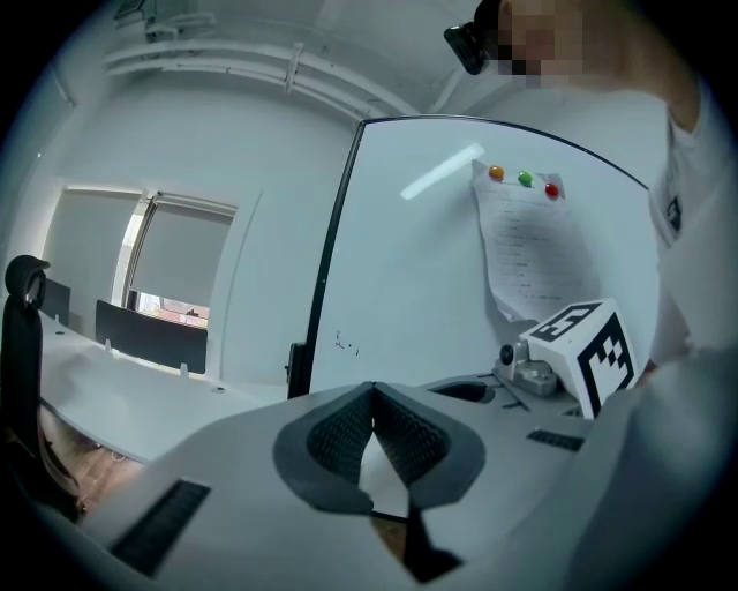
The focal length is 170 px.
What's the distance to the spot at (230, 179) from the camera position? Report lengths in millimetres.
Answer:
about 803 mm
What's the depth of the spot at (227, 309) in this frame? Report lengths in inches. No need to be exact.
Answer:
about 31 in
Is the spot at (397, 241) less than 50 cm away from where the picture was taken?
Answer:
yes
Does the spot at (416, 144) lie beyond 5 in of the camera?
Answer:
yes
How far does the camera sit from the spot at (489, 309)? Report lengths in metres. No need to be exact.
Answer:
about 0.22 m
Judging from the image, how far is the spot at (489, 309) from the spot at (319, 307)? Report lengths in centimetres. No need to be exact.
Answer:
about 26 cm
